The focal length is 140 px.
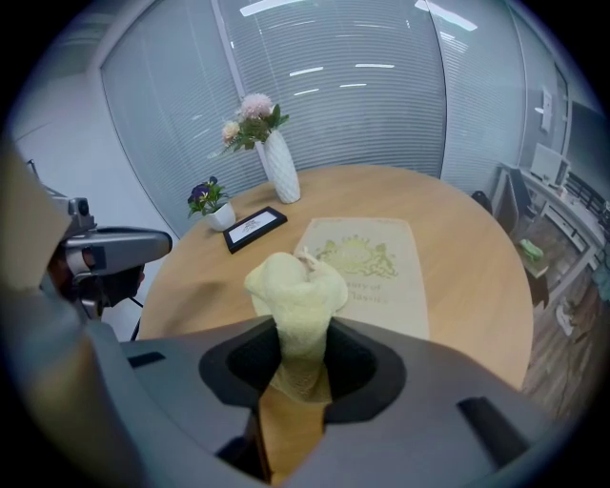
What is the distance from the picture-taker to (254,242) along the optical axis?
31.1 centimetres

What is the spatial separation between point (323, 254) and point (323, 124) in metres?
0.751

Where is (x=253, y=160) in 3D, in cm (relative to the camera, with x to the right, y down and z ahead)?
(-30.2, -46.8, 70.8)

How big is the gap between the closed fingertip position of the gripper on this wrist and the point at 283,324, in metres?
0.026

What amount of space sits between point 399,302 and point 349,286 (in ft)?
0.159

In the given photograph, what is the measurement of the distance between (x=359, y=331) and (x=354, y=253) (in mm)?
103

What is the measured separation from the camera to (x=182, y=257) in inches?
13.65

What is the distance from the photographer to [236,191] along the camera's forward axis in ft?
2.688

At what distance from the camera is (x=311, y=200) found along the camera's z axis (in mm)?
408

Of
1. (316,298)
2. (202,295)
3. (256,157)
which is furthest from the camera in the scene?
(256,157)

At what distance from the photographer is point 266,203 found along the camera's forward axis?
1.552 ft

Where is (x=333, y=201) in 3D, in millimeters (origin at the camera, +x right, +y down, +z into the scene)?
(70, -116, 375)

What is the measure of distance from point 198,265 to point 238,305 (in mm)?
192

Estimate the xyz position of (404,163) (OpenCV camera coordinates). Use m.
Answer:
(0.581, -0.485, 0.696)

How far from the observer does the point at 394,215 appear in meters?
0.275

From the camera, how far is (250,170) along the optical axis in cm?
74.2

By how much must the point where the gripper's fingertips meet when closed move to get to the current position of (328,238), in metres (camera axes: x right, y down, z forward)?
(0.036, -0.061, 0.088)

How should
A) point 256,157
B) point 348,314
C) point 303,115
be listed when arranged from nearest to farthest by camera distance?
point 348,314
point 303,115
point 256,157

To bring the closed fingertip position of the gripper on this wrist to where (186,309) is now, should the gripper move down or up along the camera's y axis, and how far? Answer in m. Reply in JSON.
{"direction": "down", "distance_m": 0.066}

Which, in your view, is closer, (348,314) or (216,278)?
(348,314)

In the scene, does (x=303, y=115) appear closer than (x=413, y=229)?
No

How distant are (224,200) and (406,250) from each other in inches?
17.24

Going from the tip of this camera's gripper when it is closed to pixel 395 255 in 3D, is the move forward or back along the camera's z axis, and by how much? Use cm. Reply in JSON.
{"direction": "forward", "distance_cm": 4.0}

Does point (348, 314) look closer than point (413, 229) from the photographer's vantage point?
Yes

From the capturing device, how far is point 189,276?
27.3cm

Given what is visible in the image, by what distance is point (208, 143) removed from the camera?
61.8cm

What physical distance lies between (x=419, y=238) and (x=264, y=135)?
1.355 feet
